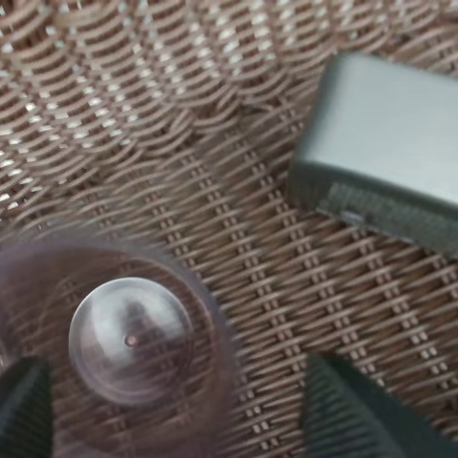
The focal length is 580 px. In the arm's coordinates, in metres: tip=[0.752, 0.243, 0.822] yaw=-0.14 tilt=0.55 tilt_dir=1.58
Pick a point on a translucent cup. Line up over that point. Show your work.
Translucent cup: at (127, 334)
Going straight down, the gripper lands at: (191, 350)
Error right in the image ≈ -0.023 m
Error up in the image ≈ 0.006 m
Image right, in the arm's axes = (cos(yaw), sin(yaw)) = (cos(-0.14), sin(-0.14)) = (0.990, -0.140)
Image up, in the arm's axes = (-sin(yaw), cos(yaw)) = (0.140, 0.990)
Move = error right * image right + error up * image up = -0.023 * (0.990, -0.140) + 0.006 * (0.140, 0.990) = (-0.022, 0.009) m
Target = tip + move = (0.752, 0.243) + (-0.022, 0.009) = (0.730, 0.252) m
Distance to move = sqrt((-0.022)^2 + 0.009^2) = 0.024 m
Lined up already (within 0.02 m)? 0.024 >= 0.02, so no
